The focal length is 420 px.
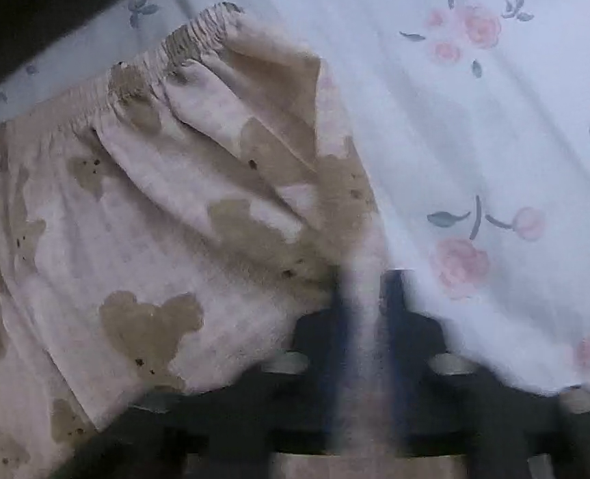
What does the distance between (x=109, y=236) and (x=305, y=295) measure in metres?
0.071

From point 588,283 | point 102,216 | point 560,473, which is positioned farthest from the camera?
point 102,216

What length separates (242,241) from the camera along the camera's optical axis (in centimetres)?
12.8

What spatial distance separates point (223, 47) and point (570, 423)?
146 mm

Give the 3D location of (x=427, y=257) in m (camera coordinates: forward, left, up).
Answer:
(0.125, -0.040, -0.006)

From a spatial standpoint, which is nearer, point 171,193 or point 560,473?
point 560,473

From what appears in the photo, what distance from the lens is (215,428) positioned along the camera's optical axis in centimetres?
7.2

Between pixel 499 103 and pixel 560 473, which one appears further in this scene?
pixel 499 103

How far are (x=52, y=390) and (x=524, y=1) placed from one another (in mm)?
241

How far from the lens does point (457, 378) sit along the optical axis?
79 millimetres

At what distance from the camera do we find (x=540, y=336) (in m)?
0.118

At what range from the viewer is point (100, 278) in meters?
0.137

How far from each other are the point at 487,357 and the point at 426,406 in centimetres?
5.6

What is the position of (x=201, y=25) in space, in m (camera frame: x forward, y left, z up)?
(0.135, 0.036, 0.074)

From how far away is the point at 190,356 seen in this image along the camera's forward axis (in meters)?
0.130

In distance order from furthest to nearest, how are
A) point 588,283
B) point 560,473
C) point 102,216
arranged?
point 102,216
point 588,283
point 560,473

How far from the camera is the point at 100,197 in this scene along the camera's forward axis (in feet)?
0.462

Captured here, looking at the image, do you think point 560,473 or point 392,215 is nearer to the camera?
point 560,473

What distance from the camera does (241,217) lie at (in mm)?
129

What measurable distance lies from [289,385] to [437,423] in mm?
30

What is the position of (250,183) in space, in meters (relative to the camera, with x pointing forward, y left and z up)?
(0.131, 0.014, 0.017)

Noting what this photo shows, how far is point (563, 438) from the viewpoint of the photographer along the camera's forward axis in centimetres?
6.1

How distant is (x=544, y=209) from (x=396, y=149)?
0.177 ft
